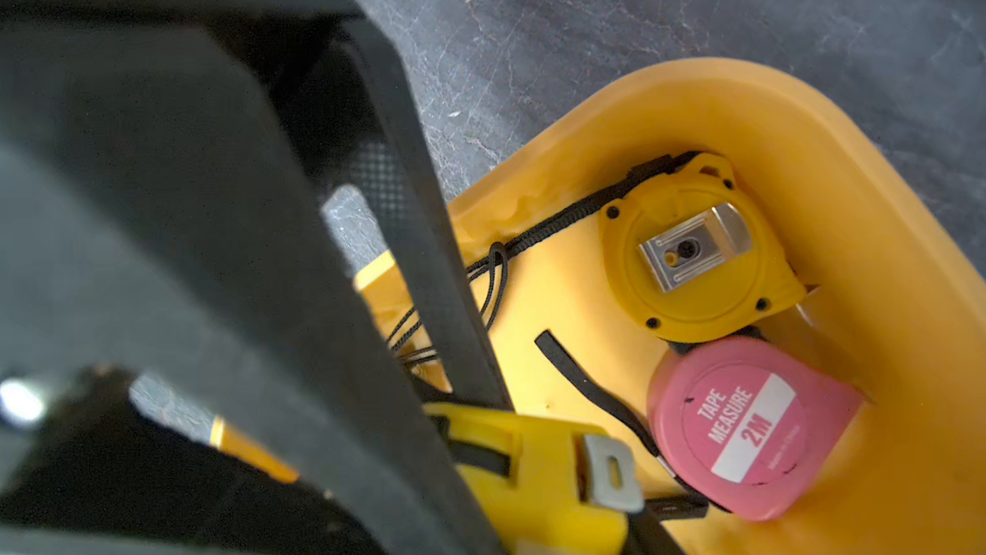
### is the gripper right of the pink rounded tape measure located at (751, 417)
nope

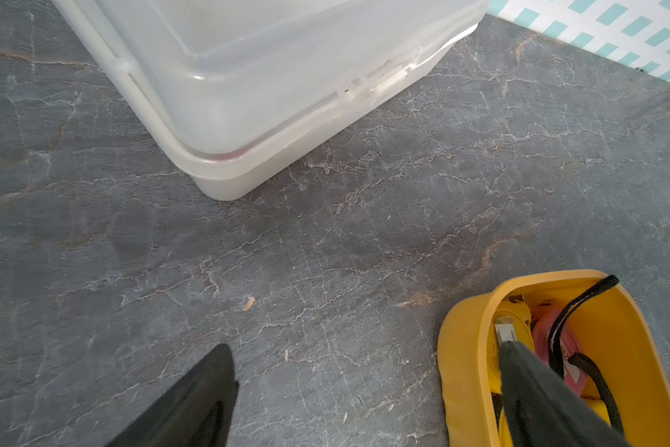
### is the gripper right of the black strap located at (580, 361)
nope

